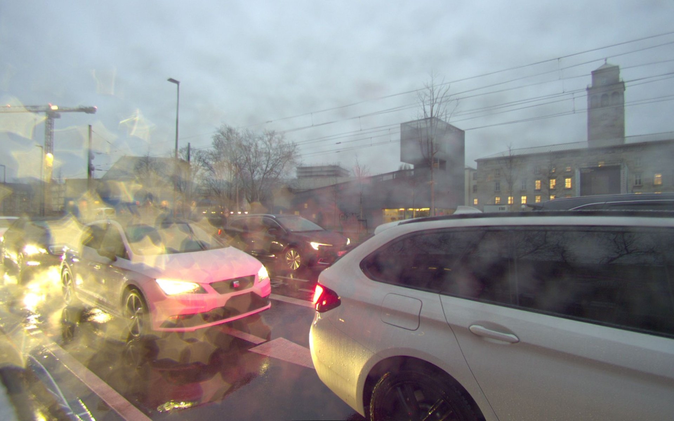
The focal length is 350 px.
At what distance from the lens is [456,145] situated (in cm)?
4728

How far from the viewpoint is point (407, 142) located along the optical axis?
44.9 metres

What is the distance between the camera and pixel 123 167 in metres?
36.1

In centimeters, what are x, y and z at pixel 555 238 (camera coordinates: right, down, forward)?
(113, 14, 177)

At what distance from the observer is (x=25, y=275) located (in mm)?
8617

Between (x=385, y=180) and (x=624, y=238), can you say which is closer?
(x=624, y=238)

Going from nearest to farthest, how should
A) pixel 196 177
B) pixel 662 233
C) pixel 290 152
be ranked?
pixel 662 233 → pixel 196 177 → pixel 290 152

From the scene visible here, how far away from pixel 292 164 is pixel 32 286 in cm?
7193

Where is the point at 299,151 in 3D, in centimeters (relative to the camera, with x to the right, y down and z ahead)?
(-723, -1239, 7774)

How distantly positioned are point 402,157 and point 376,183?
5.06 metres

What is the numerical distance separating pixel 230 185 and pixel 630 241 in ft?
221

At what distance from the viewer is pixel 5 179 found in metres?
51.4

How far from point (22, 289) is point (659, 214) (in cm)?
1159

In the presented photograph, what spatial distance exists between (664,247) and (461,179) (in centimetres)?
4983

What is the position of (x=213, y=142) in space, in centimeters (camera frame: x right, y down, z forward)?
(-2650, -1464, 7869)

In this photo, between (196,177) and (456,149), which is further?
(196,177)

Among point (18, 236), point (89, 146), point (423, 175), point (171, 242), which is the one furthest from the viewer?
point (423, 175)

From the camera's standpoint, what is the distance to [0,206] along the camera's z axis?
5350 cm

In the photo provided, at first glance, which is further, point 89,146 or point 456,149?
point 456,149

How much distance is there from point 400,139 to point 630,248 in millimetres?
45409

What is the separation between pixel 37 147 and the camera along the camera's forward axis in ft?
123

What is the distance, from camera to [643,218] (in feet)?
5.01

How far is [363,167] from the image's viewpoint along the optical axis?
2592 centimetres
